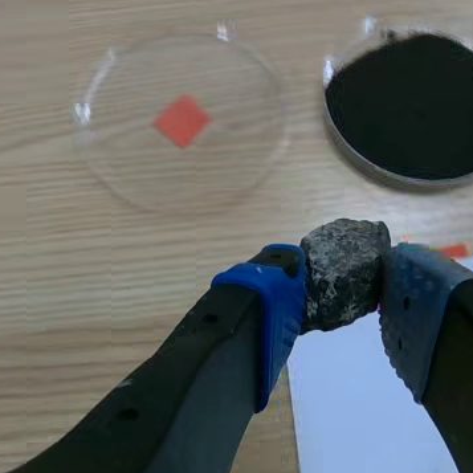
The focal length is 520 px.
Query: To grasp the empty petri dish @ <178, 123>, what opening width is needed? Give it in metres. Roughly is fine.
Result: 0.09 m.
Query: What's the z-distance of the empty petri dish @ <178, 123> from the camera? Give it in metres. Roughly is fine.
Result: 0.23 m.
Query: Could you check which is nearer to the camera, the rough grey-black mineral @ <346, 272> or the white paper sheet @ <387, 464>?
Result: The rough grey-black mineral.
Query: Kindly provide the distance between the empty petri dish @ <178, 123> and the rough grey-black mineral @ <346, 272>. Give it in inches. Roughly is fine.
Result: 5 in.
